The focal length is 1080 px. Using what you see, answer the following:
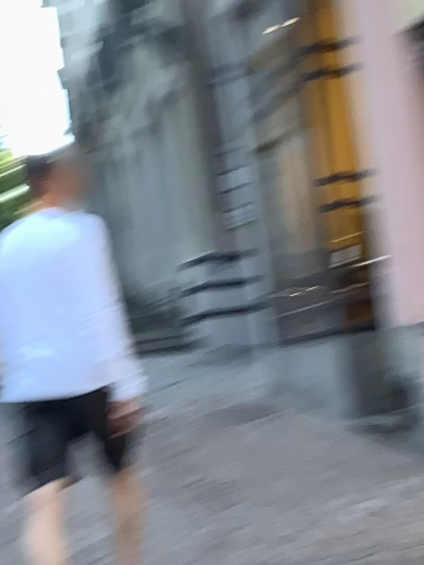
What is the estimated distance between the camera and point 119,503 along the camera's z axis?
13.9ft

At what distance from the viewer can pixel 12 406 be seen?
12.0 ft

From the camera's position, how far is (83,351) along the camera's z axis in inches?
147

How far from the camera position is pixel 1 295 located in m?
3.70

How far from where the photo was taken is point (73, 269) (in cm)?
376
